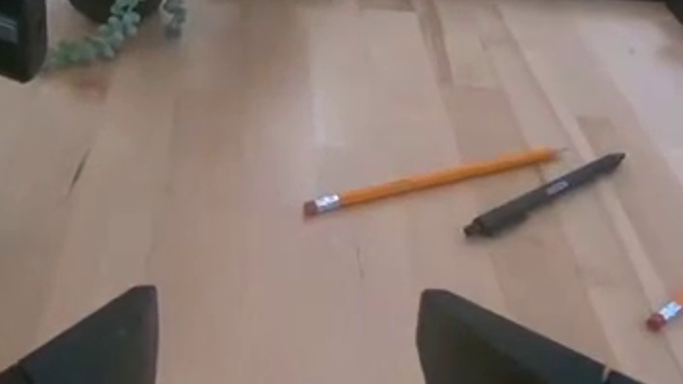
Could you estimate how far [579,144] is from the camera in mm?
461

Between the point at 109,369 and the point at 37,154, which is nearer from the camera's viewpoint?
the point at 109,369

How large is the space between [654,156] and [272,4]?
1.008 feet

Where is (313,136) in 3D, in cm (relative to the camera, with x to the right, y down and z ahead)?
(-2.0, -3.6, 42.0)

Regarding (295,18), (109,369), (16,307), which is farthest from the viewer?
(295,18)

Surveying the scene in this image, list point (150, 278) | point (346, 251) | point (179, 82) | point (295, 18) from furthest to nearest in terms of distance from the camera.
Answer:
point (295, 18)
point (179, 82)
point (346, 251)
point (150, 278)

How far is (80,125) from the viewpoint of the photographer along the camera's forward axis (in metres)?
0.389

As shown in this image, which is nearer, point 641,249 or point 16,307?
point 16,307

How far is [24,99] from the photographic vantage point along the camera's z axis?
1.303 feet

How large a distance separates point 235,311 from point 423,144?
186mm

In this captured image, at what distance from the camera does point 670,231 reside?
410 mm

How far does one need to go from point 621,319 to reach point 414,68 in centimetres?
23.6

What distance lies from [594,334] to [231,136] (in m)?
0.234

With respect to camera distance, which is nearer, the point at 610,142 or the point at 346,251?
the point at 346,251

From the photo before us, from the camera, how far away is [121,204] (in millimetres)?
346

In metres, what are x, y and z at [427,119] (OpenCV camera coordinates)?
(0.057, -0.049, 0.456)

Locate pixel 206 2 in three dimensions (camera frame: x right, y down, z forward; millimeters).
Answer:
(-114, -158, 527)

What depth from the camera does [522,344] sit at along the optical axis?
0.089 metres

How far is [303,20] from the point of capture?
1.742 feet

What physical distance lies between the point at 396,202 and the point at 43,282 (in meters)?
0.205

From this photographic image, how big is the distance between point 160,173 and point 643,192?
302 millimetres

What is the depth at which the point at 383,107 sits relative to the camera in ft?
1.499

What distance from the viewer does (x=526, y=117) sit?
477mm
